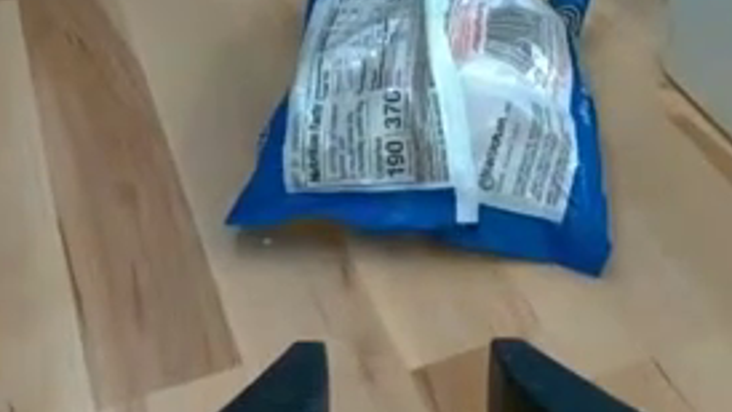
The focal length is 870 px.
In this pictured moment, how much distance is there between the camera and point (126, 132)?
12.76 inches

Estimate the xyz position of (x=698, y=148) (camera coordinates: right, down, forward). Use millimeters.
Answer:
(120, -21, 317)

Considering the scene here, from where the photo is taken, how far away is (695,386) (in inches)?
9.72

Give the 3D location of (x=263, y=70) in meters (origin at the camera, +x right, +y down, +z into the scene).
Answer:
(-0.042, -0.054, 0.351)

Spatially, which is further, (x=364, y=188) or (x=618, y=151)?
(x=618, y=151)

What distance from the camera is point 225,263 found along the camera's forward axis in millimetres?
279

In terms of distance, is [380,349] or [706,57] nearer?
[380,349]

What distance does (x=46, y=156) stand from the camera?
314 mm

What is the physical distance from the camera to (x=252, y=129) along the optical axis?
0.325 meters

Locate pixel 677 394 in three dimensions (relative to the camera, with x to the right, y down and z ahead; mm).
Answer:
(87, 53, 245)

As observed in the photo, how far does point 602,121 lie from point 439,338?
0.119 metres

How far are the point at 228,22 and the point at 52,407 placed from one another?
19.3cm

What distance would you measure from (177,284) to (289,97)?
7.3 centimetres

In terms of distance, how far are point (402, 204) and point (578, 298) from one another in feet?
0.203

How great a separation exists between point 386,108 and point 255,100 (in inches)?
3.01

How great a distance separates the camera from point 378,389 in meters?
0.246

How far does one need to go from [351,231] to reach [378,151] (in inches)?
1.15

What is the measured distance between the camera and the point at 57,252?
0.282 metres

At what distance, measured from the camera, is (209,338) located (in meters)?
0.258

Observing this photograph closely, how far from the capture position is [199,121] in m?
0.328
